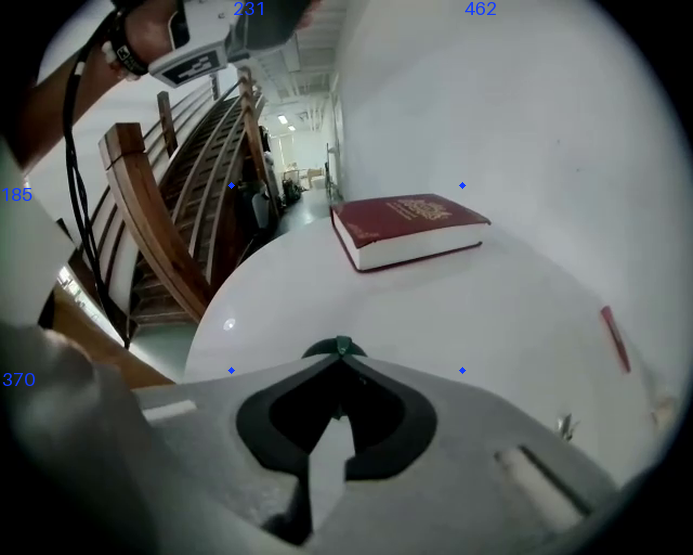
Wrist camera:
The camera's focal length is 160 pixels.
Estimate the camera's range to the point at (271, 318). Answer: about 167 millimetres
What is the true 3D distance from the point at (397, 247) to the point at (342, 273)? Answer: about 77 millimetres
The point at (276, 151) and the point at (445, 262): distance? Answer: about 4866 millimetres
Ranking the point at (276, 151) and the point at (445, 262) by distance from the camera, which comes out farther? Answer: the point at (276, 151)
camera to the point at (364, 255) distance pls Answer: about 188 millimetres
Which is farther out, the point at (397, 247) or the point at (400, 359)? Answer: the point at (397, 247)
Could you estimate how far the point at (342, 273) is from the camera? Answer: about 211 millimetres
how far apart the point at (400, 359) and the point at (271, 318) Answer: about 137 millimetres
